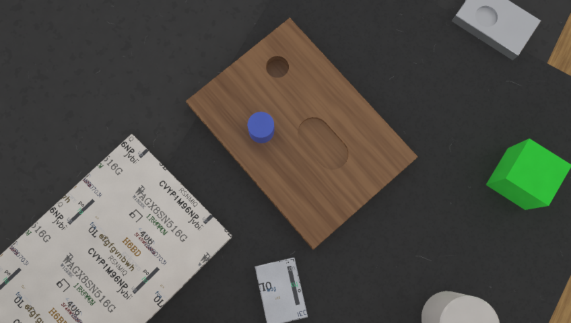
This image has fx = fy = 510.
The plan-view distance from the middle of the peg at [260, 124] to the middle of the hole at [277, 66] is 6 cm.
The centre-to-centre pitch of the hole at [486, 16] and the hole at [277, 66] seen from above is 20 cm.
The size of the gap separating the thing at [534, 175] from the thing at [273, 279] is 18 cm.
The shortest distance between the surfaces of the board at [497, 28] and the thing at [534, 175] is 9 cm.
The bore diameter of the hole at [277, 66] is 2 cm.
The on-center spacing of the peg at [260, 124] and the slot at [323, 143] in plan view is 6 cm.
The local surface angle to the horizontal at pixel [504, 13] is 0°.
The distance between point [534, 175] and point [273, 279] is 23 cm.
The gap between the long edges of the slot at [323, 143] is 3 cm.
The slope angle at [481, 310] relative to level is 0°.
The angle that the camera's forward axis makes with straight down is 10°.
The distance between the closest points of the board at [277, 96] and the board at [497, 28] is 12 cm.
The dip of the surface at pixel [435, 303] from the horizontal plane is 90°.
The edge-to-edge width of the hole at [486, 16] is 2 cm.
